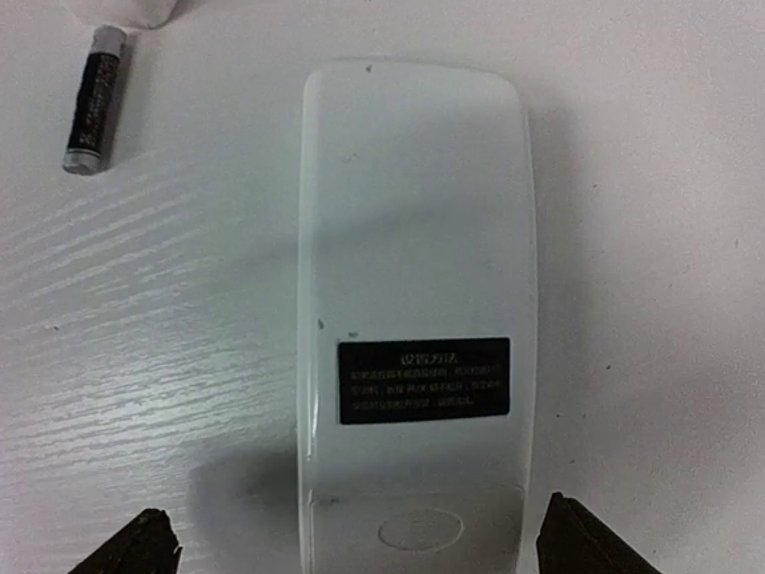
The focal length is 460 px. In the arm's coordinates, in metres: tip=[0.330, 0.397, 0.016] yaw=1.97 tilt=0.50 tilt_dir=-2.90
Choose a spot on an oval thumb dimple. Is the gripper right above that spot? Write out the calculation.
Oval thumb dimple: at (425, 528)
Spot straight below the gripper: (354, 539)
Offset right in the picture ≈ 0.015 m
Offset up in the picture ≈ 0.002 m
Picture right, in the arm's axes = (cos(yaw), sin(yaw)) = (cos(1.97), sin(1.97)) = (-0.389, 0.921)
Picture up, in the arm's axes = (-sin(yaw), cos(yaw)) = (-0.921, -0.389)
Move = offset right × picture right + offset up × picture up = 0.015 × (-0.389, 0.921) + 0.002 × (-0.921, -0.389) = (-0.008, 0.013) m
Target = tip + move = (0.330, 0.397) + (-0.008, 0.013) = (0.322, 0.410) m
Length of the move = √((-0.008)² + 0.013²) = 0.015 m
Lined up (within 0.02 m)? 0.015 < 0.02, so yes
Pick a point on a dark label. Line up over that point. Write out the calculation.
Dark label: at (425, 382)
Spot straight below the gripper: (354, 539)
Offset right in the picture ≈ 0.015 m
Offset up in the picture ≈ 0.035 m
Picture right, in the arm's axes = (cos(yaw), sin(yaw)) = (cos(1.97), sin(1.97)) = (-0.389, 0.921)
Picture up, in the arm's axes = (-sin(yaw), cos(yaw)) = (-0.921, -0.389)
Move = offset right × picture right + offset up × picture up = 0.015 × (-0.389, 0.921) + 0.035 × (-0.921, -0.389) = (-0.038, 0.000) m
Target = tip + move = (0.330, 0.397) + (-0.038, 0.000) = (0.292, 0.397) m
Length of the move = √((-0.038)² + 0.000²) = 0.038 m
Lined up before the move (within 0.02 m)? 0.038 ≥ 0.02, so no
